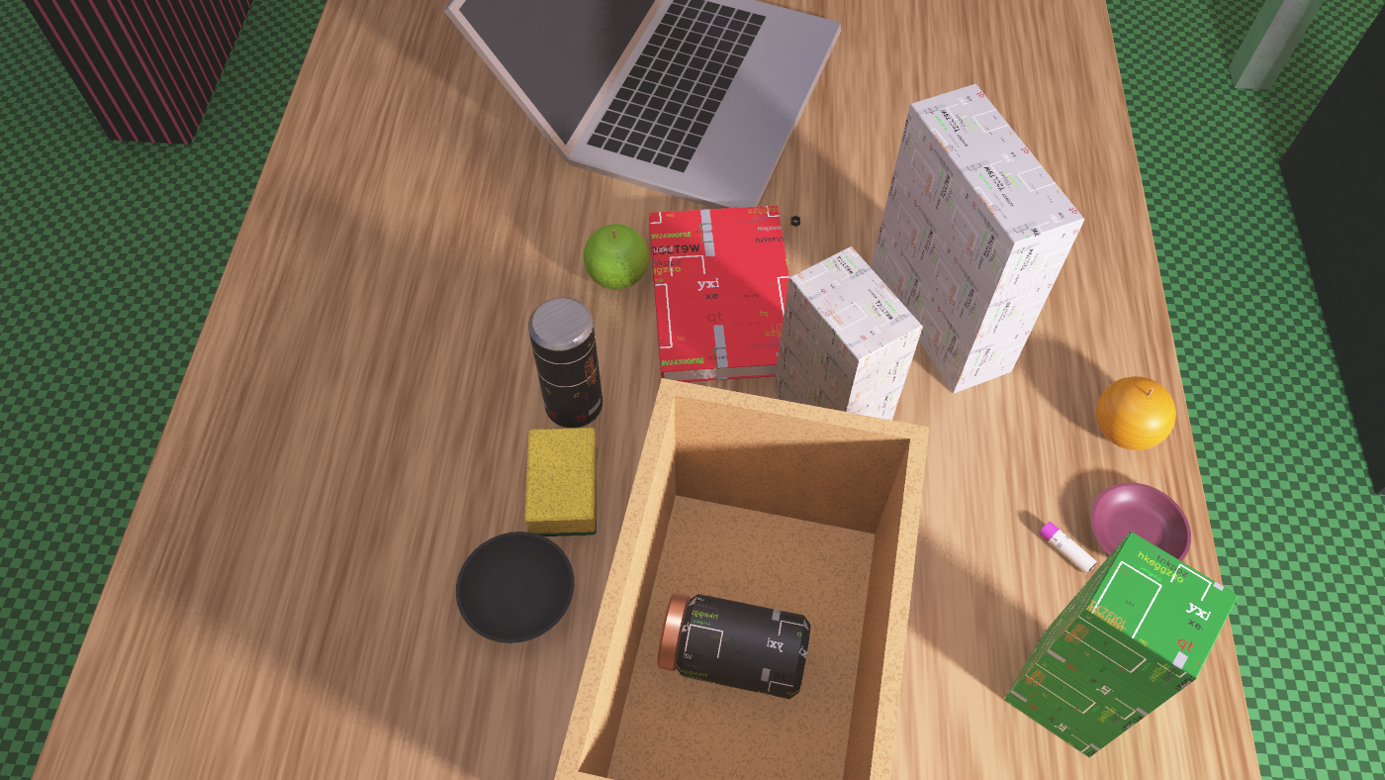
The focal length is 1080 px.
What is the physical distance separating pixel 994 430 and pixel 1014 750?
28.6cm

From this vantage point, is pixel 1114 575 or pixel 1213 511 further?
pixel 1213 511

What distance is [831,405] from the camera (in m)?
0.898

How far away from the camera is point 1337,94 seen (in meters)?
2.059

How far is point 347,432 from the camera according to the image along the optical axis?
97.3cm

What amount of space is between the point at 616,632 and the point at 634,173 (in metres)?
0.562

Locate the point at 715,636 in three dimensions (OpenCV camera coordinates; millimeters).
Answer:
(17, 185, 807)

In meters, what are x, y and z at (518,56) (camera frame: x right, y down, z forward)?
(-0.176, -0.337, 1.087)

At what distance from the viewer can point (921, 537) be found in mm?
922

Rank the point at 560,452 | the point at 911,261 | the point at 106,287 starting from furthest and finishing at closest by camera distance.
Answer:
the point at 106,287 > the point at 911,261 > the point at 560,452

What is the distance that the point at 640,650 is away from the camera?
2.838 feet

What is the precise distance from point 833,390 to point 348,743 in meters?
0.470

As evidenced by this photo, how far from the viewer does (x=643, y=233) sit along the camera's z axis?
1098 mm

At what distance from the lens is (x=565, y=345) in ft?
2.836

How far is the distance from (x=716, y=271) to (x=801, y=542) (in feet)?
0.940

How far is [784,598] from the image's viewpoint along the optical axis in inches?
35.02

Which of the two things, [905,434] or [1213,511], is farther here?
[1213,511]
